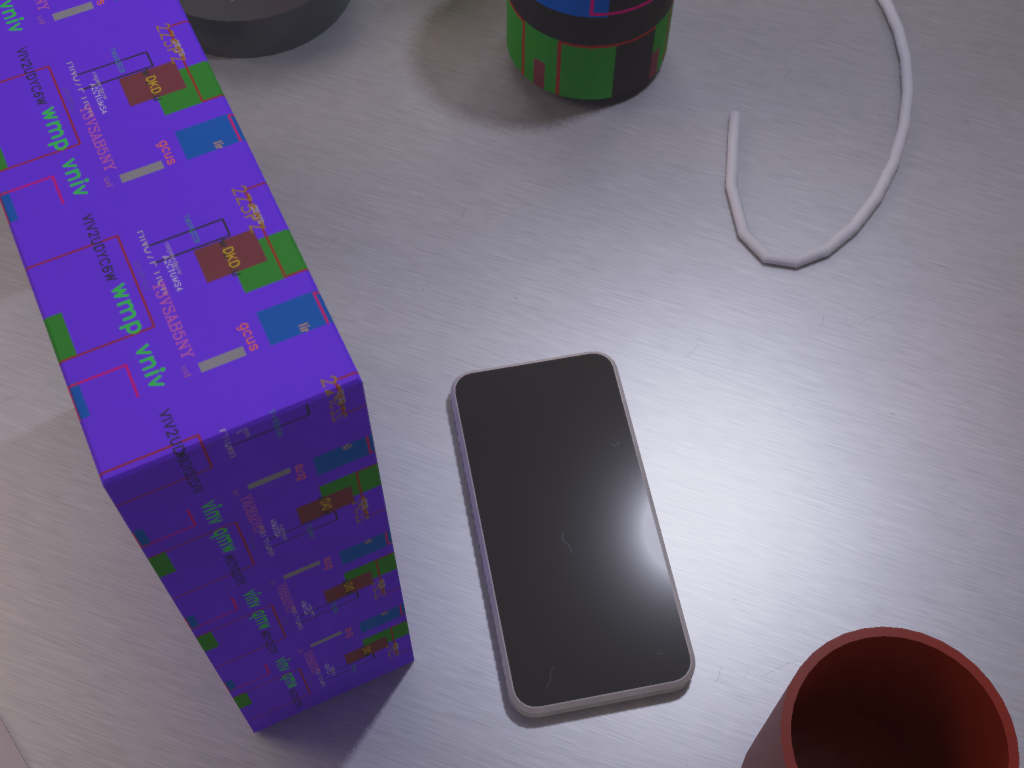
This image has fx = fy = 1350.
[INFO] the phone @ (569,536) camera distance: 505mm
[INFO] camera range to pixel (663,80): 625mm
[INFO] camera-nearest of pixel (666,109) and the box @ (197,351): the box @ (197,351)
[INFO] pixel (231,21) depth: 609mm
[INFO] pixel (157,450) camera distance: 299mm
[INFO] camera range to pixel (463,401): 532mm
